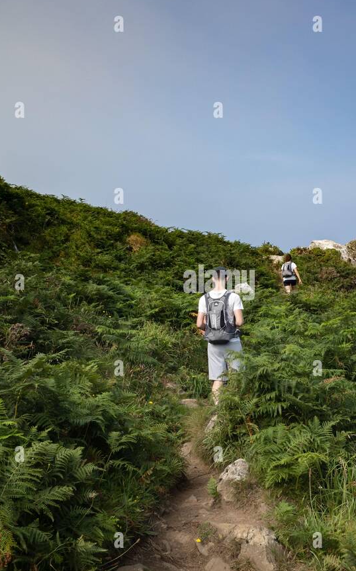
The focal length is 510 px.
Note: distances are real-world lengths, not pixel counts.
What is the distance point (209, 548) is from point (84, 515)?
4.56 ft

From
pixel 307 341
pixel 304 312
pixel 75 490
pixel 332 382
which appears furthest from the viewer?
pixel 304 312

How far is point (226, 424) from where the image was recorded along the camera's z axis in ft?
21.6

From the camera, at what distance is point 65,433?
17.7 feet

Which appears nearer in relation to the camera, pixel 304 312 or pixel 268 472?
pixel 268 472

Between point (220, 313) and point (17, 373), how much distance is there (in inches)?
149

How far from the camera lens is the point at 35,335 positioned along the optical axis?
28.5ft

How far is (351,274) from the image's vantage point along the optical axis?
24.3m

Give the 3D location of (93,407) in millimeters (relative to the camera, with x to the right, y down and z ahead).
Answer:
(-931, 1360, 5664)

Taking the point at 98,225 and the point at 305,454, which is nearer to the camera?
the point at 305,454

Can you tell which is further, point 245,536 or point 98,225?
point 98,225

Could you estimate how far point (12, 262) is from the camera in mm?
12610

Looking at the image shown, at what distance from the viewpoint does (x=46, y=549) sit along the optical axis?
394cm

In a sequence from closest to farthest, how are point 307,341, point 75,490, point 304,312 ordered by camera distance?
point 75,490
point 307,341
point 304,312

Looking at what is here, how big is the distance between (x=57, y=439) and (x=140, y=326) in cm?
697

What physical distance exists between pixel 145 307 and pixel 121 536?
8748 mm

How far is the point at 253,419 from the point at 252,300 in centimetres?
918

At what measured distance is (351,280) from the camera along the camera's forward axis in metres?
23.5

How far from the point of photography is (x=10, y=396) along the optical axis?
513 centimetres

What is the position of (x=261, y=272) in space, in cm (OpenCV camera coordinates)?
(363, -52, 2178)

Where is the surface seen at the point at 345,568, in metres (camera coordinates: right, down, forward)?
(1.42, 2.39, 4.07)

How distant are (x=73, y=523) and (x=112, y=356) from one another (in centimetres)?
517

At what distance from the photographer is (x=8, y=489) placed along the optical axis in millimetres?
3933
